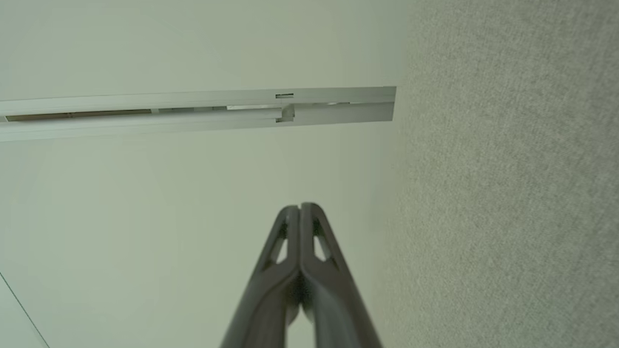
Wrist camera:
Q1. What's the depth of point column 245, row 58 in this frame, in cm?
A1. 66.9 cm

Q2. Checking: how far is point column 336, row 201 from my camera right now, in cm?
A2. 86.6 cm

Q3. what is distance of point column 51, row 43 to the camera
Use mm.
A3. 623 mm

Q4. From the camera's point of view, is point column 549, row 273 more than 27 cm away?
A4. no

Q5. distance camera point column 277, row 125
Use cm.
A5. 75.2 cm

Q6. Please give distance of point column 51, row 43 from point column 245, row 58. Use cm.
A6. 34.8 cm

